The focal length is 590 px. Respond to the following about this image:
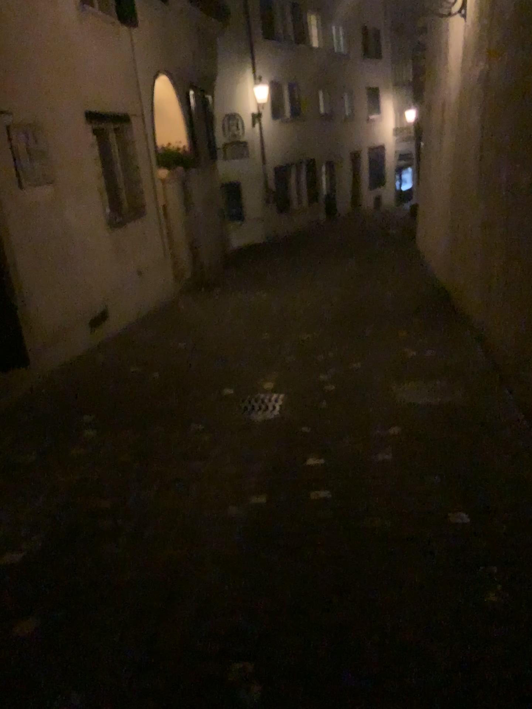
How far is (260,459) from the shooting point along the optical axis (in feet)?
11.8

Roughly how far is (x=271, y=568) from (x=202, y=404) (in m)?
2.28

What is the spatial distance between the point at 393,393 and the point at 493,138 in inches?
82.6

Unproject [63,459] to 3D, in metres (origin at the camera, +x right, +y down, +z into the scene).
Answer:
(-1.27, 0.72, 3.75)

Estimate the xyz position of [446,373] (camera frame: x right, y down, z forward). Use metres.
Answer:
(1.50, 0.22, 4.89)

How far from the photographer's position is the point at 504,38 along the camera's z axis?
4.28 m

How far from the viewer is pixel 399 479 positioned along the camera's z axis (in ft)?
10.3

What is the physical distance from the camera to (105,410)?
4637 millimetres

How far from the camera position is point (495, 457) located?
3.27 m

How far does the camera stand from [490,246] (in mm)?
4758

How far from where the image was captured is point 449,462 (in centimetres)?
328

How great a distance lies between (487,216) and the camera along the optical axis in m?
4.78

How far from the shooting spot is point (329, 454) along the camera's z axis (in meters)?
3.58

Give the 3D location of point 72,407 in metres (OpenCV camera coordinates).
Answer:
(-1.54, 0.48, 4.76)
